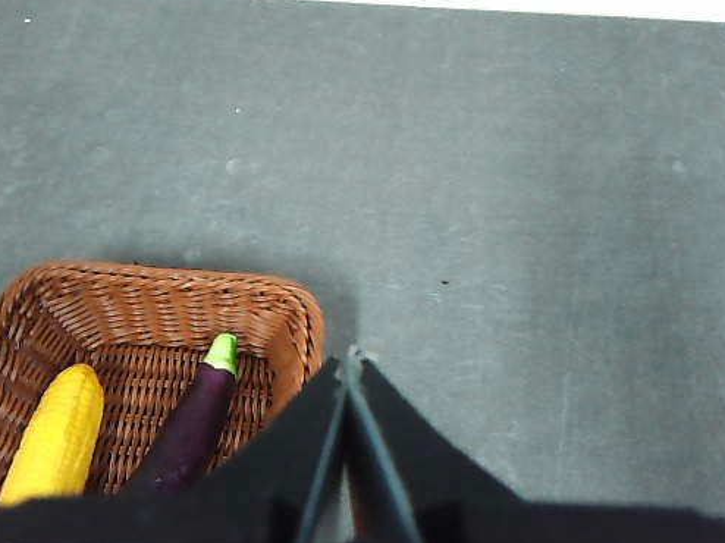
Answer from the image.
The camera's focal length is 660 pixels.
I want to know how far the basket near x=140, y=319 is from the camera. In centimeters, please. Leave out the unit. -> 41.4
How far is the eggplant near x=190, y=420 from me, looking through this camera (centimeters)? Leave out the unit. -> 37.9
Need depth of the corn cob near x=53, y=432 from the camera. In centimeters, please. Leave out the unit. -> 36.6
